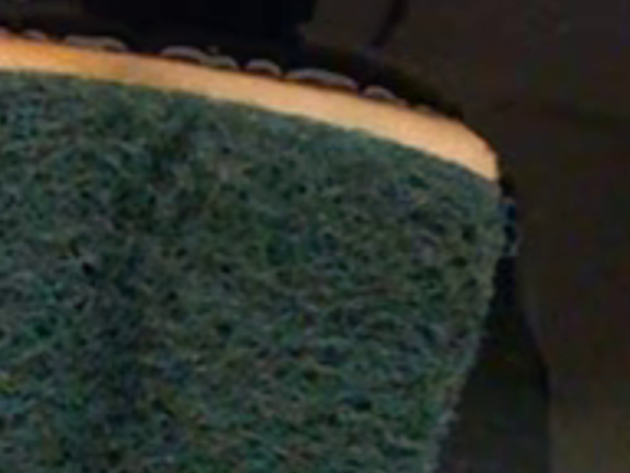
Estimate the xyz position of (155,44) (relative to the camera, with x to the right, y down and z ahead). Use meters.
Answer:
(-0.016, -0.019, 0.103)

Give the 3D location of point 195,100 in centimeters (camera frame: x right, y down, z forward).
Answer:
(-0.9, -1.0, 7.5)

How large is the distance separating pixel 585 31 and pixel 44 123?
60mm

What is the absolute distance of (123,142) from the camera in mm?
75

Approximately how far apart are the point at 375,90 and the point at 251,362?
0.04 m

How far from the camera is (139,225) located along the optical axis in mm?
76

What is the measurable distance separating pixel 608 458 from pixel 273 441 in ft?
0.18

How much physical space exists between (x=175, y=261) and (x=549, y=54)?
5.1cm

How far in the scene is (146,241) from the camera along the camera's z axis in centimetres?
7.6

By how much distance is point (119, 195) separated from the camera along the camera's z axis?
0.07m

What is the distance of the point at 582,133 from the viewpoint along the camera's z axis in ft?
0.37

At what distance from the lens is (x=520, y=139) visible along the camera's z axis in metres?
0.11

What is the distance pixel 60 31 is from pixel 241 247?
0.124 ft

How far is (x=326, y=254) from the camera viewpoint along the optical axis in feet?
0.25

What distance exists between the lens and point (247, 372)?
3.12 inches

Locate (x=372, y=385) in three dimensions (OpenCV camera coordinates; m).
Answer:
(0.004, 0.011, 0.081)

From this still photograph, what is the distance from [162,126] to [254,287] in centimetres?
1.3

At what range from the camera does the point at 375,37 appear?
4.20 inches
